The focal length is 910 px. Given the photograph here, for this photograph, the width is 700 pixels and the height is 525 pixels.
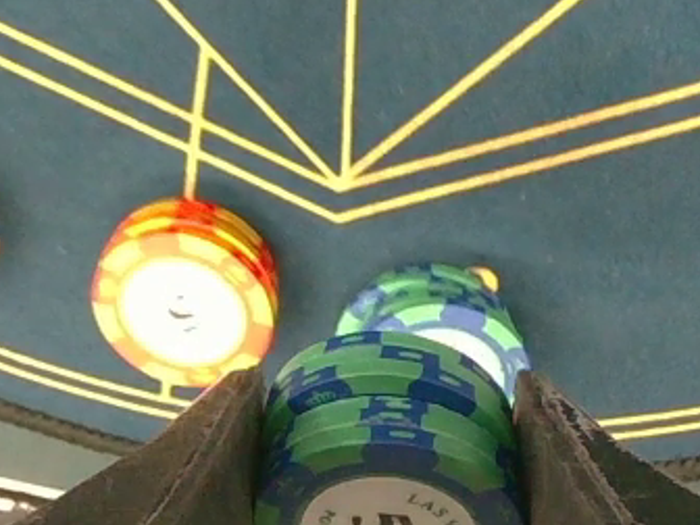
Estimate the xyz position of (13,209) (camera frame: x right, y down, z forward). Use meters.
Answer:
(-0.078, -0.012, 0.215)

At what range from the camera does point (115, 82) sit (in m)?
0.196

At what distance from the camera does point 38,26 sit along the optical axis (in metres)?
0.192

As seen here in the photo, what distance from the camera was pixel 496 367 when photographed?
18.8 centimetres

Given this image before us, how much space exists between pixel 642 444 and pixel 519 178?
8.2 centimetres

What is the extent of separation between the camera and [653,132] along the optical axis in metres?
0.185

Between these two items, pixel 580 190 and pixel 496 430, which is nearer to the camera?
pixel 496 430

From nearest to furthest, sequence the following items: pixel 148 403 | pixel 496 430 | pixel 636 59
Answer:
pixel 496 430 → pixel 636 59 → pixel 148 403

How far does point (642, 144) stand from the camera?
0.187 metres

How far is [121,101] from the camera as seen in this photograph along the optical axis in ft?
0.647

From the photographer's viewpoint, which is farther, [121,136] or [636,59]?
[121,136]

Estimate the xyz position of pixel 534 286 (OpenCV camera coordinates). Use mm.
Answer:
(43, 6, 207)

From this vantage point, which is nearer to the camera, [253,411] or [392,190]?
[253,411]

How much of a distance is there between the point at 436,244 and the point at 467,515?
0.298 ft

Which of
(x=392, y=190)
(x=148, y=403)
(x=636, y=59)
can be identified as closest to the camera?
(x=636, y=59)

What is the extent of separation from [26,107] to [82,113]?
0.013 m

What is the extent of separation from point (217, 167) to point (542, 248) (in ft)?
0.245

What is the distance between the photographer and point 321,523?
0.412 ft

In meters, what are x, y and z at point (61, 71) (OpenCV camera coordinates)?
(-0.061, -0.040, 0.196)

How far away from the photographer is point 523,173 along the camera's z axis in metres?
0.194

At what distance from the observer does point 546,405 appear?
0.399 ft

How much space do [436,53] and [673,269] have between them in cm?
7.3
